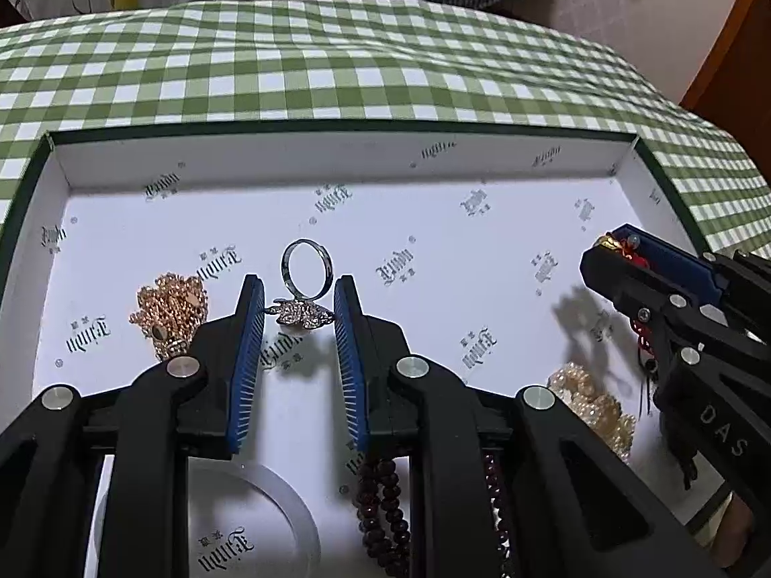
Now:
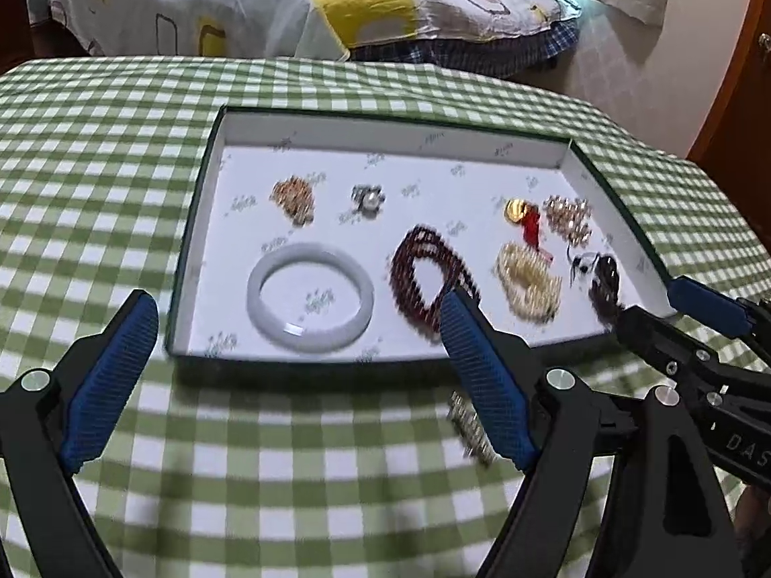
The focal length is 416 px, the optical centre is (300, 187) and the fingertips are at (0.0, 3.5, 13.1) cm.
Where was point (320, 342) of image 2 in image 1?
out of view
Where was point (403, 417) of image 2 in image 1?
out of view
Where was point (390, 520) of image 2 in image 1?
out of view
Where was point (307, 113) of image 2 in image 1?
[204, 128]
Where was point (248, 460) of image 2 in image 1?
out of view
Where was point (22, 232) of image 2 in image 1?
out of view
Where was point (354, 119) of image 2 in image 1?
[296, 133]
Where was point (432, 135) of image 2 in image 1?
[435, 146]
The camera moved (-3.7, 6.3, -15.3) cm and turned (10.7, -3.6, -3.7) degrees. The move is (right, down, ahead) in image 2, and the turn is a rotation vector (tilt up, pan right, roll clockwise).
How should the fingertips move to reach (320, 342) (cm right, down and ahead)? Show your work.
In image 1: out of view, so can't triangulate
Depth by eye ≈ 19.4 cm
Right of the camera ≈ 0.9 cm
Down from the camera ≈ 7.6 cm
From the fingertips = (right, down, depth) - fingertips = (0.9, 7.6, 19.4) - (0.0, 3.5, 13.1) = (0.9, 4.1, 6.3) cm
Would the fingertips close on that exact spot? no
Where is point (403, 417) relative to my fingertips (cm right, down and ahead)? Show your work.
In image 1: out of view, so can't triangulate
Depth by eye ≈ 17.2 cm
Right of the camera ≈ 4.9 cm
Down from the camera ≈ 11.0 cm
From the fingertips = (right, down, depth) - fingertips = (4.9, 11.0, 17.2) - (0.0, 3.5, 13.1) = (4.9, 7.5, 4.1) cm
Would the fingertips close on that exact spot? no
